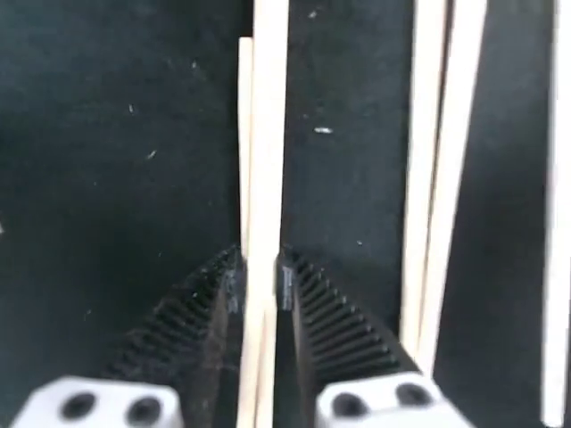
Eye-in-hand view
Input: Please determine whether the point at column 508, row 233 is closer to the camera than the point at column 423, row 387.
Output: No
Input: What depth does the camera see the point at column 56, row 144 at?
Output: Roughly 115 mm.
Input: Estimate depth: the point at column 484, row 308.
Output: I'd say 141 mm.
Input: is the point at column 497, row 336 nearer to camera compared to the point at column 263, row 20
Output: No
